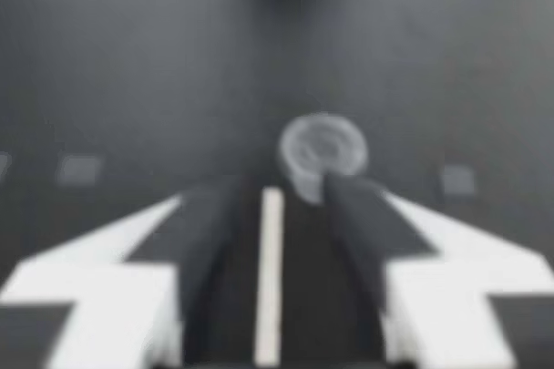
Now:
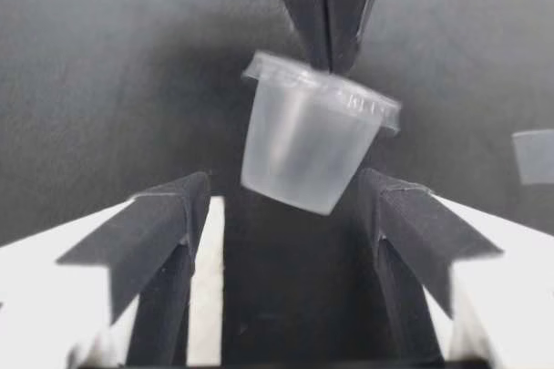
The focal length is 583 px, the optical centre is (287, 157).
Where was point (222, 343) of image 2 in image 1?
[280, 260]
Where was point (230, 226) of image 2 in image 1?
[285, 206]
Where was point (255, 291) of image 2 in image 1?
[297, 237]
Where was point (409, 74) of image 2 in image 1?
[381, 138]
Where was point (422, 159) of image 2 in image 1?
[386, 180]
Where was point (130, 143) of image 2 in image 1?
[232, 164]
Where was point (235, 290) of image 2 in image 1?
[287, 236]
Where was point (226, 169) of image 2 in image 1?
[283, 179]
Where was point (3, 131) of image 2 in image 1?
[164, 155]
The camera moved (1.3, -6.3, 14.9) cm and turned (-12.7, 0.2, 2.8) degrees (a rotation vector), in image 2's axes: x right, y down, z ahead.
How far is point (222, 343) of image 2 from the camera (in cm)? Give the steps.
In image 1: (280, 260)
Lens distortion: small
With the camera's turn undone = (280, 260) rotated by (12.7, -0.2, -2.8) degrees = (280, 130)
Parallax in y = 130 - 343 = -213 px
Pixels from centre = 130 - 157 = -27 px
Depth = (focal length * move down - pixels from centre * move ahead) / parallax = (583 * (-6.3) - (-27) * 14.9) / (-213) = (-3672.9 - (-402.3)) / (-213) = -3270.6 / (-213) = 15.4 cm
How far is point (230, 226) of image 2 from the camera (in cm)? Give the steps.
In image 1: (285, 206)
Lens distortion: small
With the camera's turn undone = (285, 206) rotated by (12.7, -0.2, -2.8) degrees = (282, 76)
Parallax in y = 76 - 226 = -150 px
Pixels from centre = 76 - 157 = -81 px
Depth = (focal length * move down - pixels from centre * move ahead) / parallax = (583 * (-6.3) - (-81) * 14.9) / (-150) = (-3672.9 - (-1206.9)) / (-150) = -2466 / (-150) = 16.4 cm
